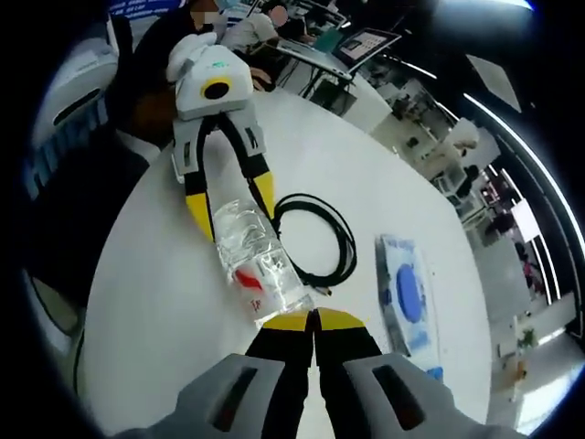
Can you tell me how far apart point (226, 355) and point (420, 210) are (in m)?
0.600

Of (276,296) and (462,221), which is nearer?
(276,296)

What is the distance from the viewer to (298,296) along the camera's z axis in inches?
6.09

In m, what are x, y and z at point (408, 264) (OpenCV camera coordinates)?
(0.180, 0.077, 0.321)

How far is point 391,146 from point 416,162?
563 mm

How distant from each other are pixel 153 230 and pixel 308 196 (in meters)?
0.220

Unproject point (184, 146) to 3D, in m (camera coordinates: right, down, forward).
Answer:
(-0.121, -0.073, 0.147)

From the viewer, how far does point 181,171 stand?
14.7 cm

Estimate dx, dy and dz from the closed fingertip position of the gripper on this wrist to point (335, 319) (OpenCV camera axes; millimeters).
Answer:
(1, -6, -37)

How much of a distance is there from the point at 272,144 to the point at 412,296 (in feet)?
1.209

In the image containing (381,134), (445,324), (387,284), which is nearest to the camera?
(387,284)

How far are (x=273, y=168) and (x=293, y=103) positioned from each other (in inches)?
12.30

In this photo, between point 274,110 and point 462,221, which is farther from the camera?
point 462,221

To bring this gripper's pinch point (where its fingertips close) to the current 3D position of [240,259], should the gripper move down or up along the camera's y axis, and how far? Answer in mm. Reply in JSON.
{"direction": "up", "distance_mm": 24}

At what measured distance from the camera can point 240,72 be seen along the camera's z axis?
134 mm

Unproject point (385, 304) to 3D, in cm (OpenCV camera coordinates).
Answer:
(11.4, 12.3, 26.2)

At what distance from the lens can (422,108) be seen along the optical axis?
403.8cm

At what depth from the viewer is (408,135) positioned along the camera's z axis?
4.078m

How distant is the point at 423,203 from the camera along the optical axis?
588mm

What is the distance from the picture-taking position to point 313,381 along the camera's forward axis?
163mm

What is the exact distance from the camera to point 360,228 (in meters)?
0.333

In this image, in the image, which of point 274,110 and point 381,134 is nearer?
point 274,110

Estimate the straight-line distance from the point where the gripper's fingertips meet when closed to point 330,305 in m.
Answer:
0.111

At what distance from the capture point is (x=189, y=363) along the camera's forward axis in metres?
0.118

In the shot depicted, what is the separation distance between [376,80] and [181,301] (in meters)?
5.913

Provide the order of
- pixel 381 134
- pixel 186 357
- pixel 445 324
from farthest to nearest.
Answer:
pixel 381 134, pixel 445 324, pixel 186 357

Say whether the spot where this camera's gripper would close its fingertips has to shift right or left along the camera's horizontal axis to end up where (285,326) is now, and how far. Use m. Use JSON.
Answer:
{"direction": "left", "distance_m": 0.023}
